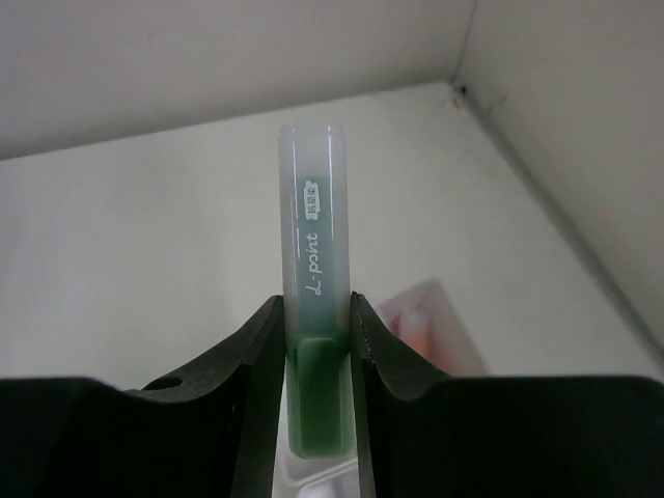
The green highlighter located at (312, 150) has a width of two centimetres.
The depth of the green highlighter located at (312, 150) is fourteen centimetres.
The overall length of the green highlighter located at (312, 150) works out to eleven centimetres.
